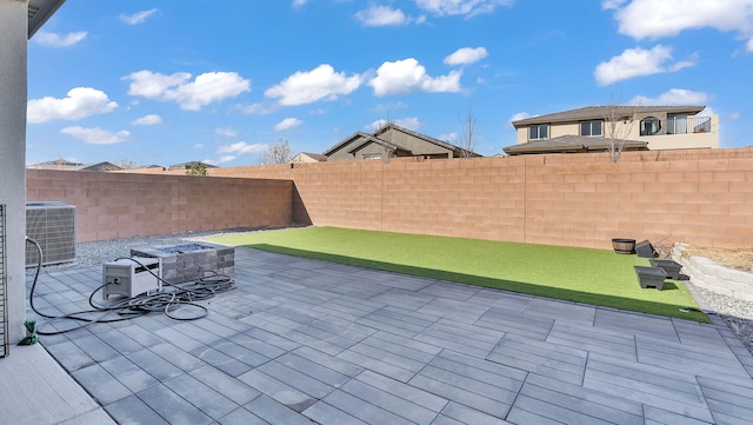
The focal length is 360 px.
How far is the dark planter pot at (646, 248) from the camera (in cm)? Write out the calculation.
Endpoints: (635, 251), (656, 251)
True span: about 34.8 cm
Apparent span = 656 - 635 = 21 px
Distance = focal length * true span / apparent span = 360 * 34.8 / 21 = 596.6 cm
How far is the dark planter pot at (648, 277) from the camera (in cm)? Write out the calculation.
Endpoints: (636, 276), (666, 276)
True span: about 32.5 cm
Apparent span = 666 - 636 = 30 px
Distance = focal length * true span / apparent span = 360 * 32.5 / 30 = 390.0 cm
